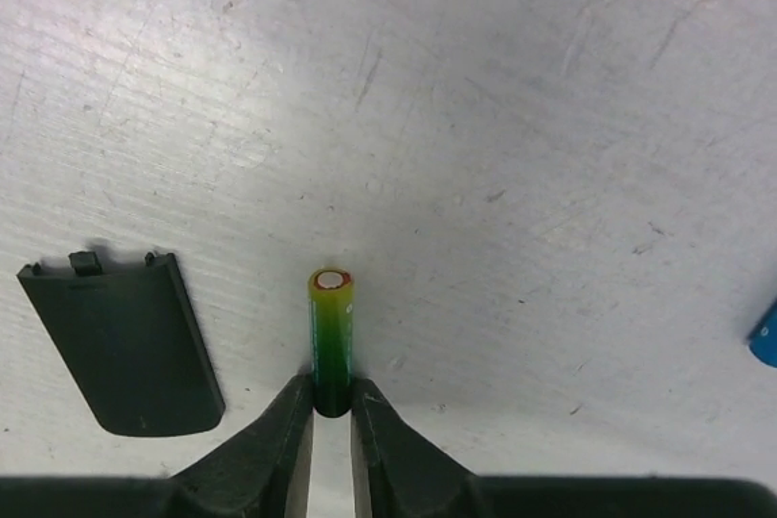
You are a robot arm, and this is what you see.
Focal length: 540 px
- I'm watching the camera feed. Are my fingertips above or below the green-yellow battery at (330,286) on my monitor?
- below
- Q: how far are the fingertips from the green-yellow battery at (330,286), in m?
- approximately 0.038 meters
